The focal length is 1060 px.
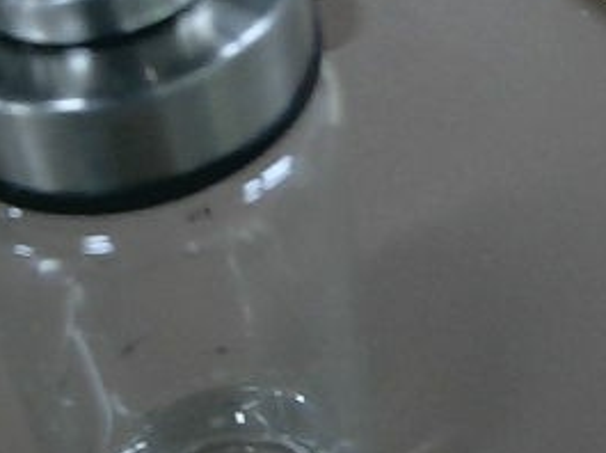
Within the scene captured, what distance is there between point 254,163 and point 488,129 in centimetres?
22.5

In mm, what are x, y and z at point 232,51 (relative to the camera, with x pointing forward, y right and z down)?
(114, -8, -19)

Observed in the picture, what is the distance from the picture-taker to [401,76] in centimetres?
36.1

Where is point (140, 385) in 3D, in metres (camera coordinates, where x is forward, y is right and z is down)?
(0.148, -0.022, 0.021)

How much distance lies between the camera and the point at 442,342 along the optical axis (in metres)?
0.29

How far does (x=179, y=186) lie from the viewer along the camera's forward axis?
120mm

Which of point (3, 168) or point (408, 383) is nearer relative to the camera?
point (3, 168)

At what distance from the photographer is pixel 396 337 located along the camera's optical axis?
0.944 ft

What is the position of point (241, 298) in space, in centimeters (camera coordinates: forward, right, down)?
(14.0, -0.8, 0.9)

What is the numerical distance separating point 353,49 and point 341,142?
0.05m

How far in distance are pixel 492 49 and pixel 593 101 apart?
1.65 inches

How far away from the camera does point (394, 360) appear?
28.4 cm

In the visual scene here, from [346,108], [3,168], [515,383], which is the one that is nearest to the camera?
[3,168]

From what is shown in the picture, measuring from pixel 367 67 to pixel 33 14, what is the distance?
0.26 m

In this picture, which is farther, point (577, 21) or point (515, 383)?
point (577, 21)

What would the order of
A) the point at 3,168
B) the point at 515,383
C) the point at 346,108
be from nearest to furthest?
the point at 3,168 → the point at 515,383 → the point at 346,108

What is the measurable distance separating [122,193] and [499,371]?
179mm

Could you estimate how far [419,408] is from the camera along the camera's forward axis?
0.895 feet

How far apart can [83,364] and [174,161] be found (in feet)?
0.13

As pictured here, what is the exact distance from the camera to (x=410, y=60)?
366 millimetres

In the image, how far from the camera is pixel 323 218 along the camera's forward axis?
0.15 meters

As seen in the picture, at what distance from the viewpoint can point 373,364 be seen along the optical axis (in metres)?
0.28

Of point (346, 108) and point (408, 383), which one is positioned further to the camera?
point (346, 108)
